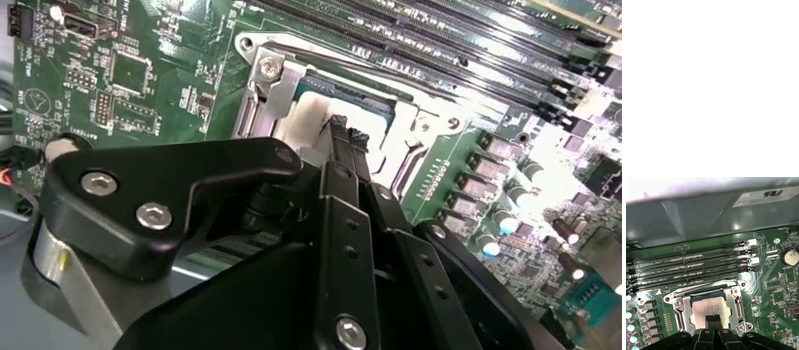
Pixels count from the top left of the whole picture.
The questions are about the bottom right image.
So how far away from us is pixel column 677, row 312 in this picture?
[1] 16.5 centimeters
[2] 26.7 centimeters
1
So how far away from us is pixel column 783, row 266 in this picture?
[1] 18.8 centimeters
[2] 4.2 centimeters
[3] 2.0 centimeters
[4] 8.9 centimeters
1
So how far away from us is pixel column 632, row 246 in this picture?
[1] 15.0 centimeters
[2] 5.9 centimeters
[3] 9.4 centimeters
1
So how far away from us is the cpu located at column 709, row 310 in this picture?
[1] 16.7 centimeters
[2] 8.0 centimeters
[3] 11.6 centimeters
1
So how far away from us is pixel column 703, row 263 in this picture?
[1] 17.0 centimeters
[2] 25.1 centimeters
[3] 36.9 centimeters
1
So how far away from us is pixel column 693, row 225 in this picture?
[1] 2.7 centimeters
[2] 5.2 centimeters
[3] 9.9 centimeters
3
